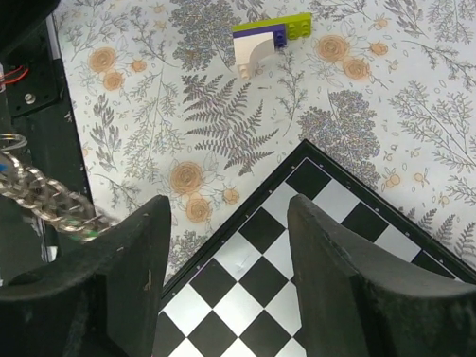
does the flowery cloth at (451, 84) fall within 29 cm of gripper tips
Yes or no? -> No.
